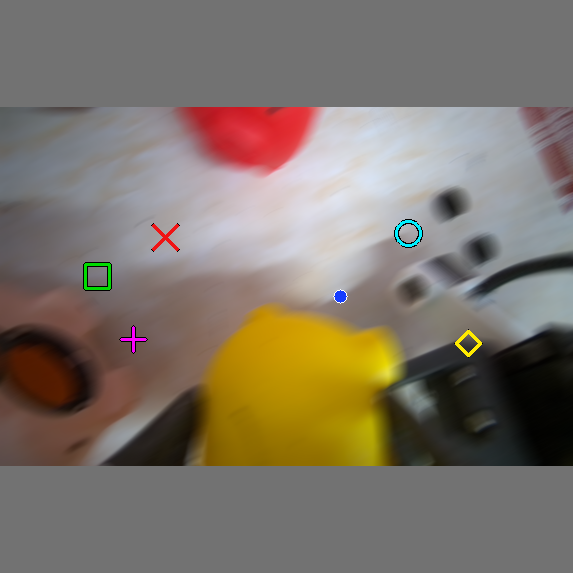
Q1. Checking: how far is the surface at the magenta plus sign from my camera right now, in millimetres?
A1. 145 mm

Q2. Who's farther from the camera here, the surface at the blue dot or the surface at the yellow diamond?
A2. the surface at the blue dot

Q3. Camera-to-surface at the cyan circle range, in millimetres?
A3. 238 mm

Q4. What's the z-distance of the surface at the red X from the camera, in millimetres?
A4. 160 mm

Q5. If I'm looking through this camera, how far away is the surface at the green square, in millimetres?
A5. 144 mm

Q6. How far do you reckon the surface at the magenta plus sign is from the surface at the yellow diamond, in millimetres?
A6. 219 mm

